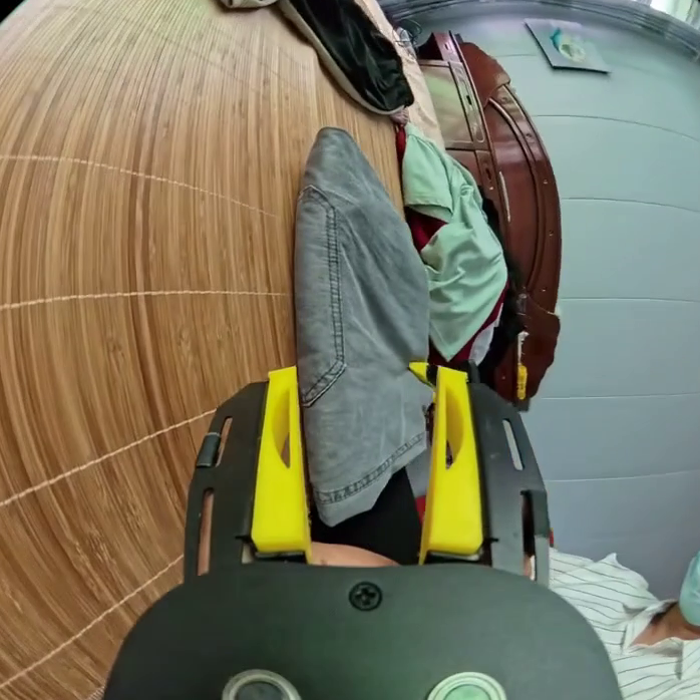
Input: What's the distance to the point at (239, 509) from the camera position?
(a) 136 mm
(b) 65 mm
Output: (b) 65 mm
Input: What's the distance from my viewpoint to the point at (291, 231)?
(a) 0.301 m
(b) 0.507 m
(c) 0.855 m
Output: (a) 0.301 m
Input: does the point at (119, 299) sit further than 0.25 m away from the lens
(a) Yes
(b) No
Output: (b) No
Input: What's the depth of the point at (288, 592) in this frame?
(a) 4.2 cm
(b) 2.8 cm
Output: (a) 4.2 cm
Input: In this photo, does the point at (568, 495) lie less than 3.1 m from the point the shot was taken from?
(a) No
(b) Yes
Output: (b) Yes
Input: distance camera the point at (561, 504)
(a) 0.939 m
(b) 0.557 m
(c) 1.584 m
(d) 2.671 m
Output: (c) 1.584 m
